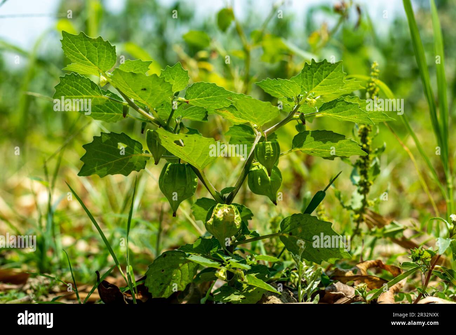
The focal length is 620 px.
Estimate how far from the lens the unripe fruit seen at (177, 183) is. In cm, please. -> 32 centimeters.
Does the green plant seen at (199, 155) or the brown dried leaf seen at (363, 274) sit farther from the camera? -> The brown dried leaf.
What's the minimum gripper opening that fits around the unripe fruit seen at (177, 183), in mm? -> 21 millimeters.
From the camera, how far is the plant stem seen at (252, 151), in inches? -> 13 inches.
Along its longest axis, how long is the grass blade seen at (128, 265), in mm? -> 73 millimeters.
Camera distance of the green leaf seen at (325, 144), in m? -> 0.33 meters.
